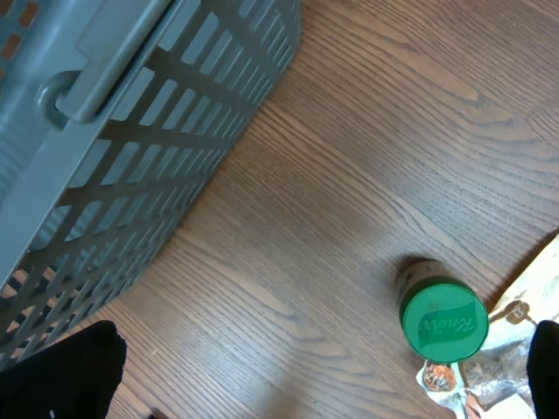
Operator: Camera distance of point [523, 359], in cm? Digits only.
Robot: 7.8
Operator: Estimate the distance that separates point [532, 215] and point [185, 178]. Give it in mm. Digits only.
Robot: 319
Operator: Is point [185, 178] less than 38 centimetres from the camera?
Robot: yes
